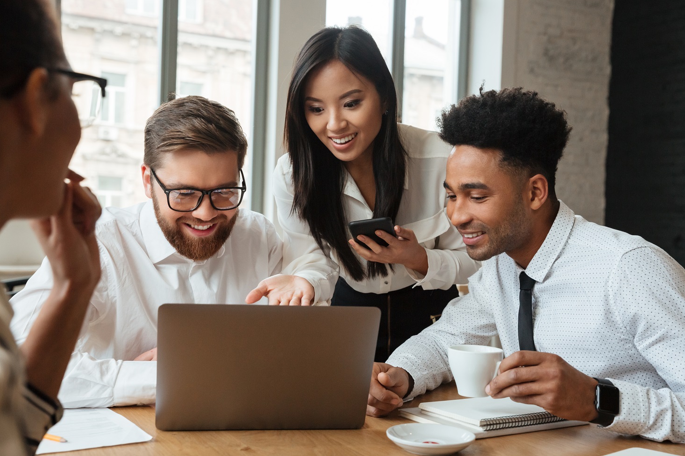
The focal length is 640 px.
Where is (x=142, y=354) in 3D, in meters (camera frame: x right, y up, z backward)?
(-0.54, -0.34, -1.71)

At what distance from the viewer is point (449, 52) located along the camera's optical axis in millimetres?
5257

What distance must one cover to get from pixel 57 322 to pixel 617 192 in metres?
5.19

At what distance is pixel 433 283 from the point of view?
2252mm

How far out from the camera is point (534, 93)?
173 cm

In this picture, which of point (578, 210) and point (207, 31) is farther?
point (578, 210)

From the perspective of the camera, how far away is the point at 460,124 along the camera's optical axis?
1752 mm

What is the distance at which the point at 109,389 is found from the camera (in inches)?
54.3

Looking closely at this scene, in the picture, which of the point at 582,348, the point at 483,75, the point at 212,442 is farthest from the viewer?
the point at 483,75

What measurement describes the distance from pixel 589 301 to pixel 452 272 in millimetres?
768

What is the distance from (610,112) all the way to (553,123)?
4.06 metres

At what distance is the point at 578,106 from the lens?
5213mm

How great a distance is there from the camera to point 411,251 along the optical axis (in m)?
2.14

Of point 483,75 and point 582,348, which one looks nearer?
point 582,348

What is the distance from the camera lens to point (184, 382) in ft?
3.93

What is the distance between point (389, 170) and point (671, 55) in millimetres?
3650

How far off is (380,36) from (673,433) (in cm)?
414

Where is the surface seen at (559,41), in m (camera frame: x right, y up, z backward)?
(1.76, 1.51, -5.15)

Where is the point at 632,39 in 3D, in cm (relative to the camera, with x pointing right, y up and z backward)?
(238, 155, -522)

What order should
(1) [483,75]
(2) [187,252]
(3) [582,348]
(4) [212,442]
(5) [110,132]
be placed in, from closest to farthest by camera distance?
(4) [212,442]
(3) [582,348]
(2) [187,252]
(5) [110,132]
(1) [483,75]

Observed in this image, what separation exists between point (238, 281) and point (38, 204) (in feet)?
4.94

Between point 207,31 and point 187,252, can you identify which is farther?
point 207,31

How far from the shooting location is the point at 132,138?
13.7ft
